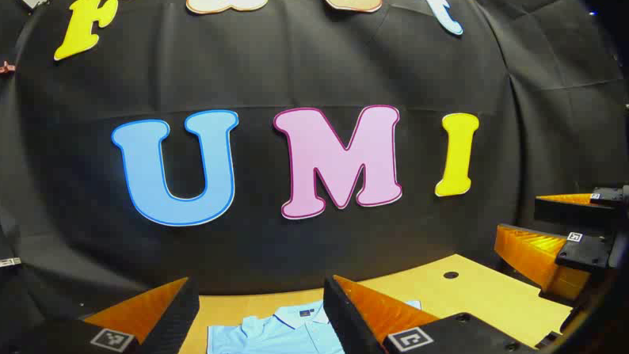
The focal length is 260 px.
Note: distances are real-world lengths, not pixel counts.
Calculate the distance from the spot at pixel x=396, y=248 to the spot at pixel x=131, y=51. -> 1.003 meters
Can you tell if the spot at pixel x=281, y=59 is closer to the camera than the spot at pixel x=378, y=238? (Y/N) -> Y
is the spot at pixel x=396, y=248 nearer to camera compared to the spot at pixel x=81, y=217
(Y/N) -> N
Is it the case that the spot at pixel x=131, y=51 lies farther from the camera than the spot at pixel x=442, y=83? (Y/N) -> N
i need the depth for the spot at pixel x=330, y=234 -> 0.670 meters
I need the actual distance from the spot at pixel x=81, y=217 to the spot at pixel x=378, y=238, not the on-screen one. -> 0.858 meters
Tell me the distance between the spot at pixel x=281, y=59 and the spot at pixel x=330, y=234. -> 0.535 meters
